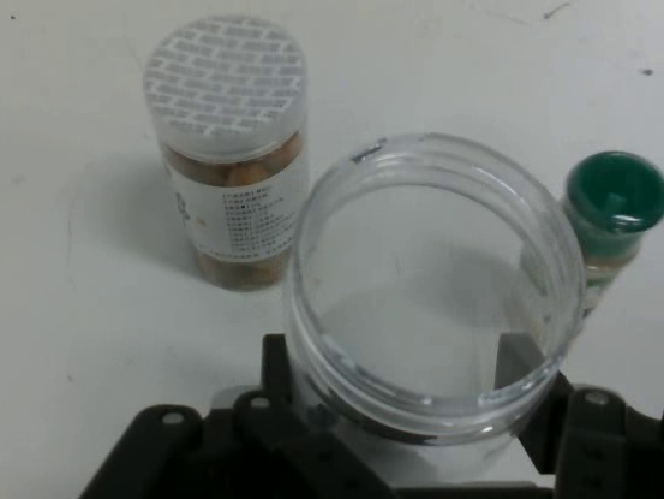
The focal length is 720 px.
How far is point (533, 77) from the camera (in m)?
0.430
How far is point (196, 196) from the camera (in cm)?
30.4
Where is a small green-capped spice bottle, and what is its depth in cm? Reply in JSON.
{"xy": [614, 189], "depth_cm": 27.0}
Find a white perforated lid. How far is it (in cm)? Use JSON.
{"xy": [225, 78], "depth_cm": 28.1}
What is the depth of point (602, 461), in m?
0.119
